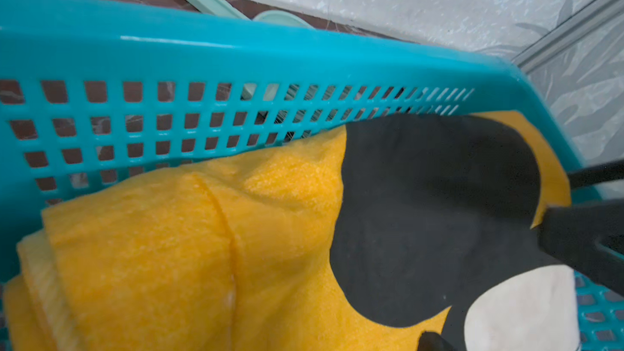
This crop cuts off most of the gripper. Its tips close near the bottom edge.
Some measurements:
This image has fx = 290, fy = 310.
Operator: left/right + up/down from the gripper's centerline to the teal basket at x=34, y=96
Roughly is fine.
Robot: Go 7 centimetres left and 7 centimetres up.
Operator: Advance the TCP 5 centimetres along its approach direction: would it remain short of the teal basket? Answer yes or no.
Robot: No.
